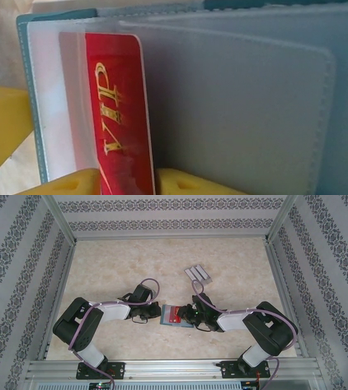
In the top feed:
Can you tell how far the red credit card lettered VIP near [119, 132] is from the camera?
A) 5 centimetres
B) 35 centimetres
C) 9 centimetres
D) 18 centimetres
C)
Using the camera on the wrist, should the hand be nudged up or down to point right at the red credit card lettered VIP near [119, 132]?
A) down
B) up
B)
